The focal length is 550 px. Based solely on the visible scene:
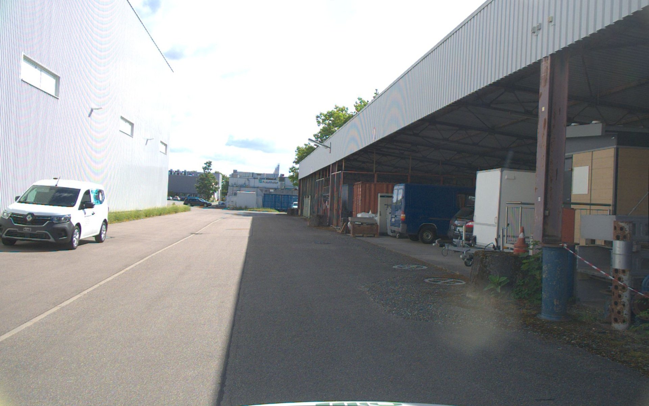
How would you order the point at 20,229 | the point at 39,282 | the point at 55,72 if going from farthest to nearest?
the point at 55,72
the point at 20,229
the point at 39,282

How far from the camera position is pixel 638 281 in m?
7.64

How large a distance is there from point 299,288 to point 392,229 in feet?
44.6

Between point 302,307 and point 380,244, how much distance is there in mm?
12695

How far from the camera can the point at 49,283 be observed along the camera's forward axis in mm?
9678

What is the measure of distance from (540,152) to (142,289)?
23.4 ft

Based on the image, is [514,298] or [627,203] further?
[627,203]

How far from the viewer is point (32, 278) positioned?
1007 centimetres

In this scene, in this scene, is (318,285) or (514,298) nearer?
(514,298)

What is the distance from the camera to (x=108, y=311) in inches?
301

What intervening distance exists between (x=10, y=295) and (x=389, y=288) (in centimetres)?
621

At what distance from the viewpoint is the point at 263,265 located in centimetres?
1315

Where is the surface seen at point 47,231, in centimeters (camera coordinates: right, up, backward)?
(-719, -78, -1391)

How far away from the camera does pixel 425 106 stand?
619 inches

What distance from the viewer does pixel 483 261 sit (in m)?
8.84

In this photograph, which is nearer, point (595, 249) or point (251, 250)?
point (595, 249)

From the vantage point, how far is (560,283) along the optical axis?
289 inches

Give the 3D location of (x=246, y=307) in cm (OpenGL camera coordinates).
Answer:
(-120, -149, -788)

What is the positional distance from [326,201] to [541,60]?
30.4 metres

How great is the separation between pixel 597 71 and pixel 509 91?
2620 millimetres

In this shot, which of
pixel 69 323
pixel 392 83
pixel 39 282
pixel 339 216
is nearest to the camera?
pixel 69 323

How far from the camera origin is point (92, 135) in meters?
31.8

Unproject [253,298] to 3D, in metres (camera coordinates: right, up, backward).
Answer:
(-1.22, -1.50, -8.68)
